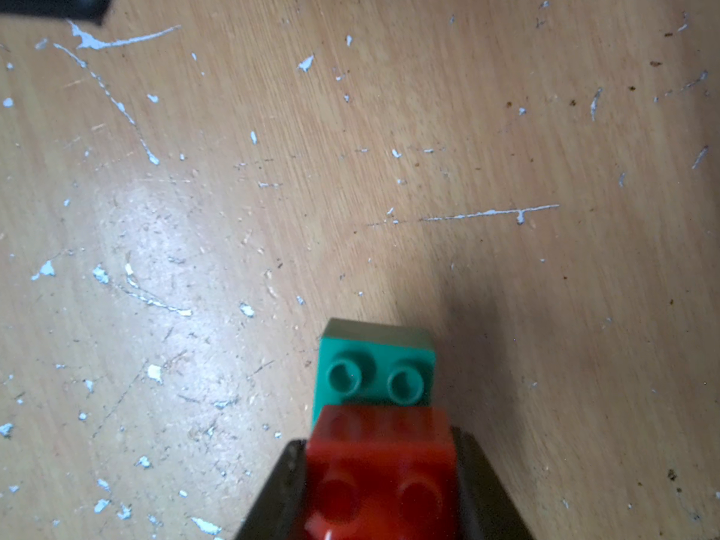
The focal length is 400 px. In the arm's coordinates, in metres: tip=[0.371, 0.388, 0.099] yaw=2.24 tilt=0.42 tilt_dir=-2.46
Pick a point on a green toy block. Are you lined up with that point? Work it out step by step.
Green toy block: pixel (377, 360)
Spot straight below the gripper: (366, 462)
Gap right in the picture ≈ 0.003 m
Gap up in the picture ≈ 0.020 m
Picture right, in the arm's axes = (cos(yaw), sin(yaw)) = (cos(2.24), sin(2.24)) = (-0.620, 0.784)
Picture up, in the arm's axes = (-sin(yaw), cos(yaw)) = (-0.784, -0.620)
Move = gap right * picture right + gap up * picture up = 0.003 * (-0.620, 0.784) + 0.020 * (-0.784, -0.620) = (-0.018, -0.010) m
Target = tip + move = (0.371, 0.388) + (-0.018, -0.010) = (0.353, 0.378) m
Distance to move = sqrt((-0.018)^2 + (-0.010)^2) = 0.021 m
Lined up (within 0.02 m)? 0.021 >= 0.02, so no
